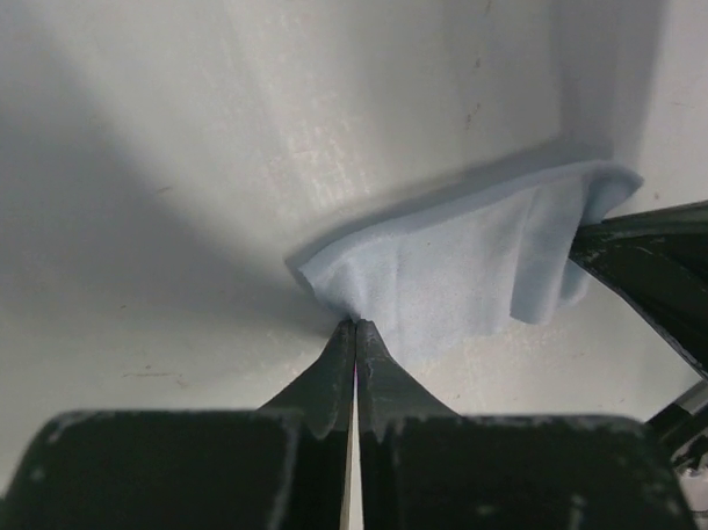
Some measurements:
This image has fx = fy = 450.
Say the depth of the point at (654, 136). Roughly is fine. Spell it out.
Eighteen centimetres.
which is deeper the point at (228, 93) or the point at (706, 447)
The point at (706, 447).
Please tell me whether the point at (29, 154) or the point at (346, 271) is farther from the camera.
The point at (346, 271).
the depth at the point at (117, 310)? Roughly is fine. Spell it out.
Twelve centimetres.
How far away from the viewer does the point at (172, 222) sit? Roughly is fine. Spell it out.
Eleven centimetres.
